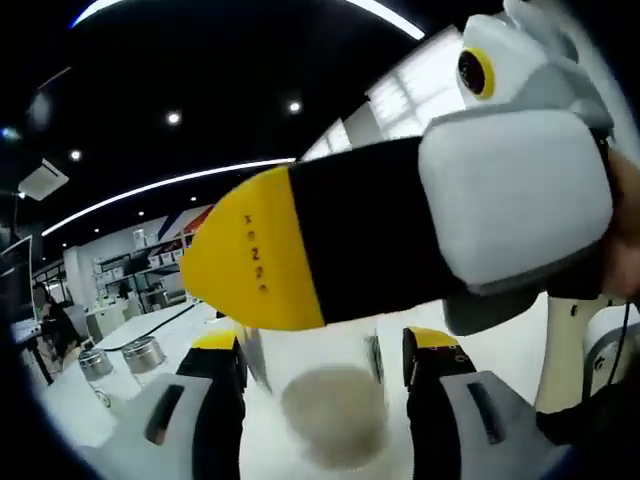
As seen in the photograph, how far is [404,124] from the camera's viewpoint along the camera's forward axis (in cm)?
223.3

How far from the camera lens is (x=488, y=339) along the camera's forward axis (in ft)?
0.454

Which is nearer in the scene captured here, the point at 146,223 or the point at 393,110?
the point at 393,110

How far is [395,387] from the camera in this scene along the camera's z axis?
0.445 ft

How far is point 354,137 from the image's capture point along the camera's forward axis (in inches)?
117.27

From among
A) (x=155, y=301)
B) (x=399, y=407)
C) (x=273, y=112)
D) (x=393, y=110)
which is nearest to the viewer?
(x=399, y=407)

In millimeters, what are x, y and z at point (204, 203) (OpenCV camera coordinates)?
(-3194, -919, 4790)

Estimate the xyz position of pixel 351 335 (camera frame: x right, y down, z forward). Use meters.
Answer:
(0.009, 0.036, 0.073)

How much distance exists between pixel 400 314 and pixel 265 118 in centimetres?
356.1

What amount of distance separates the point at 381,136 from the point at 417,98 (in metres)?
0.772

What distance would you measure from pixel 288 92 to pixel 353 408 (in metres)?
3.314

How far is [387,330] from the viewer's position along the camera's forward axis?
0.241 m

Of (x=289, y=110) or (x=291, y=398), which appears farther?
(x=289, y=110)

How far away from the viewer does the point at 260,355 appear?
0.267 ft

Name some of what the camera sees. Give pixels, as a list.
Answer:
- white table (505,335)

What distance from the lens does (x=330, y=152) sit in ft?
11.787

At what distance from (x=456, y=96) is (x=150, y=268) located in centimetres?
641.4

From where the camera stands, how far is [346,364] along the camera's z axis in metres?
0.072
